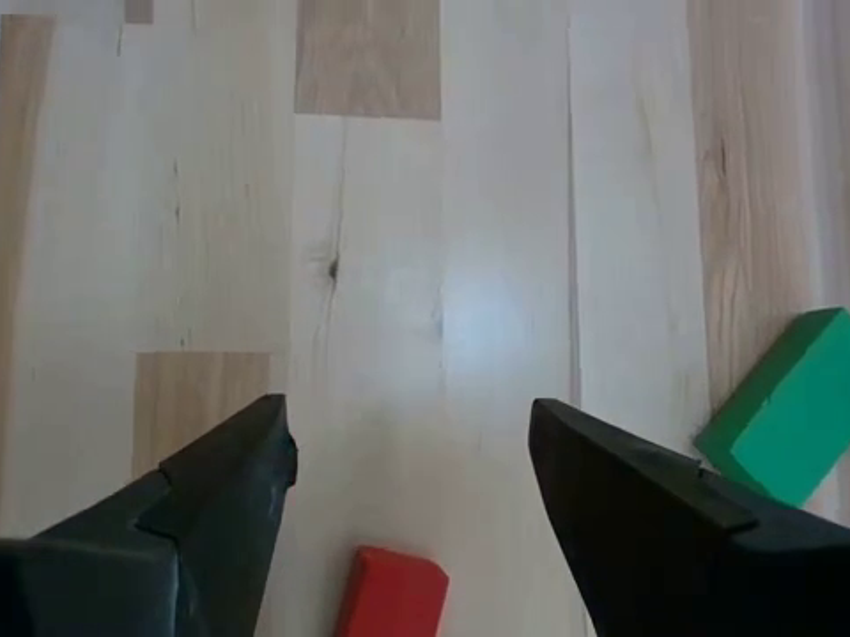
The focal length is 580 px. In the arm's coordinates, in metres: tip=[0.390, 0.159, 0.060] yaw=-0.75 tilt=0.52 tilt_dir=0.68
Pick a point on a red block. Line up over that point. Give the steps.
Red block: at (394, 593)
Spot straight below the gripper: (382, 416)
Gap right in the image ≈ 0.002 m
Gap up in the image ≈ -0.046 m
Image right, in the arm's axes = (cos(yaw), sin(yaw)) = (cos(-0.75), sin(-0.75)) = (0.732, -0.682)
Image up, in the arm's axes = (-sin(yaw), cos(yaw)) = (0.682, 0.732)
Move = gap right × image right + gap up × image up = 0.002 × (0.732, -0.682) + (-0.046) × (0.682, 0.732) = (-0.030, -0.035) m
Target = tip + move = (0.390, 0.159) + (-0.030, -0.035) = (0.360, 0.124) m
Length of the move = √((-0.030)² + (-0.035)²) = 0.046 m
Lined up before the move (within 0.02 m)? 0.046 ≥ 0.02, so no
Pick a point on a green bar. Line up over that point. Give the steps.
Green bar: at (801, 406)
Spot straight below the gripper: (382, 416)
Gap right in the image ≈ 0.125 m
Gap up in the image ≈ 0.003 m
Image right, in the arm's axes = (cos(yaw), sin(yaw)) = (cos(-0.75), sin(-0.75)) = (0.732, -0.682)
Image up, in the arm's axes = (-sin(yaw), cos(yaw)) = (0.682, 0.732)
Move = gap right × image right + gap up × image up = 0.125 × (0.732, -0.682) + 0.003 × (0.682, 0.732) = (0.094, -0.083) m
Target = tip + move = (0.390, 0.159) + (0.094, -0.083) = (0.484, 0.076) m
Length of the move = √(0.094² + (-0.083)²) = 0.125 m
Lined up before the move (within 0.02 m)? 0.125 ≥ 0.02, so no
